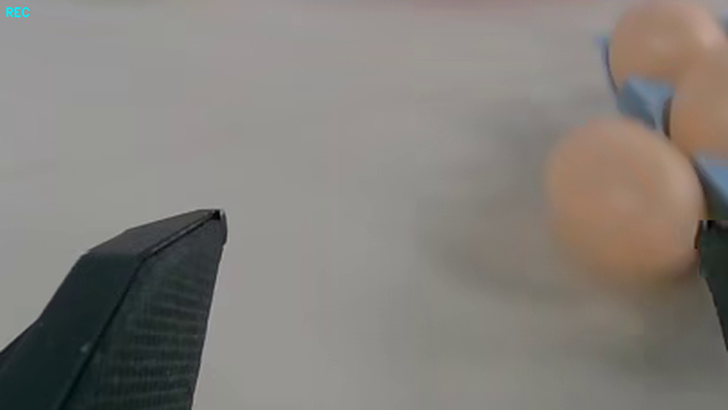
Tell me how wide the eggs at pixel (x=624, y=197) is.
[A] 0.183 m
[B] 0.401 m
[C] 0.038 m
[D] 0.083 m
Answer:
[C]
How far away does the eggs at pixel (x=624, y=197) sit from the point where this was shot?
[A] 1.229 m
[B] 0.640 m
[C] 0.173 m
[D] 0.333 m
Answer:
[C]
